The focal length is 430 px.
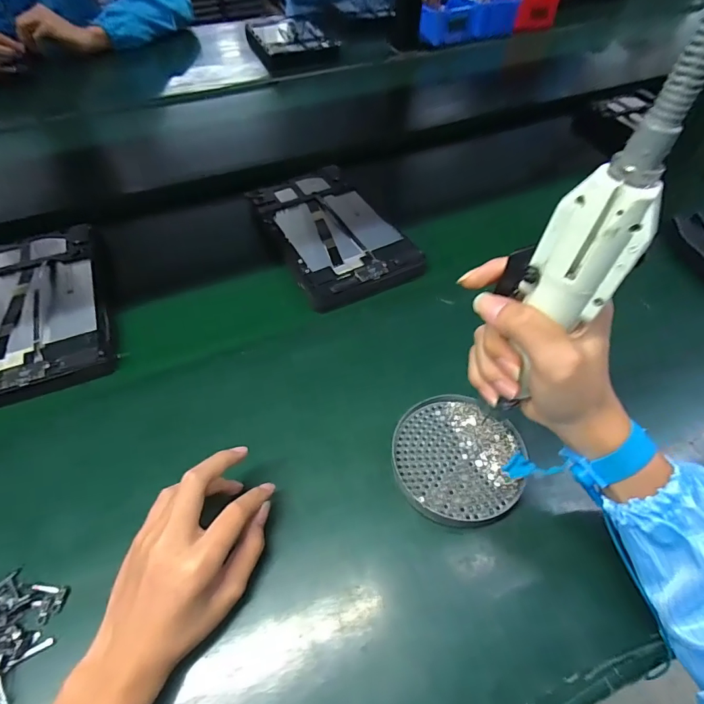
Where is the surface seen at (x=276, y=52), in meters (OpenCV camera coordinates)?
(-0.162, -0.643, 0.917)

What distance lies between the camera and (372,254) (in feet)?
1.739

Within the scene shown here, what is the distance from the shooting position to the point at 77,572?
0.331 m

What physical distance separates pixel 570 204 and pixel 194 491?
0.279 meters

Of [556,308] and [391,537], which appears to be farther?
[391,537]

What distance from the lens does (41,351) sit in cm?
43.8

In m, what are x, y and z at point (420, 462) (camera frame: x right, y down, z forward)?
(0.060, 0.097, 0.375)

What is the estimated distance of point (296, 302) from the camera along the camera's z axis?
48.9 centimetres

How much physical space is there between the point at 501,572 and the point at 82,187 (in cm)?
138.2

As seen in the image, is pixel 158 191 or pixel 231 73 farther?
pixel 158 191

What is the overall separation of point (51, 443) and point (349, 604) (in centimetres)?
29.0

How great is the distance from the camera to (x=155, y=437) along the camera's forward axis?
1.284 ft

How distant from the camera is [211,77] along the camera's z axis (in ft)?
3.581

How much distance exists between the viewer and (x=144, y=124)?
3.838 ft

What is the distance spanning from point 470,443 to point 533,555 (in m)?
0.099

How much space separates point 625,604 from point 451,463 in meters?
0.156

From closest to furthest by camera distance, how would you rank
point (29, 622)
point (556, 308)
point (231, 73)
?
1. point (556, 308)
2. point (29, 622)
3. point (231, 73)

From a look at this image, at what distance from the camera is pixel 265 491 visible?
334 mm

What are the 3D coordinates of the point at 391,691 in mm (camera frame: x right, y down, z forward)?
(26, 228, 288)

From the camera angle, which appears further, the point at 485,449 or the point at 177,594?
the point at 485,449

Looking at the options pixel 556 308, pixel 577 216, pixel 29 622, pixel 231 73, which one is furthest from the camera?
pixel 231 73

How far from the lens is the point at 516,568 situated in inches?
13.23

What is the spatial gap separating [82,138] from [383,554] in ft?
4.276
